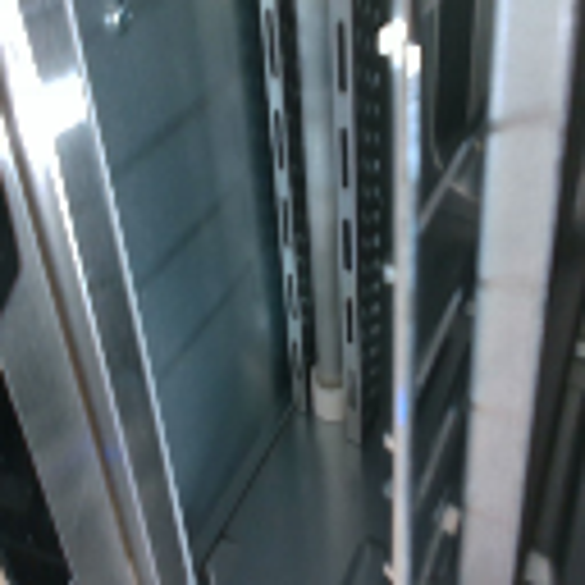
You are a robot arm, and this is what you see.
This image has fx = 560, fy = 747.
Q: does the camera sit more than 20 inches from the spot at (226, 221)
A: No
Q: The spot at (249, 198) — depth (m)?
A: Roughly 0.183 metres
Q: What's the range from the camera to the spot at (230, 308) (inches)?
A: Roughly 7.3 inches
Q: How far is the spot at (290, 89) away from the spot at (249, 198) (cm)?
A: Roughly 2.9 centimetres
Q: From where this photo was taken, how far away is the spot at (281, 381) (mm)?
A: Roughly 221 millimetres
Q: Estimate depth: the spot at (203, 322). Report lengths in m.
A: Roughly 0.173 metres
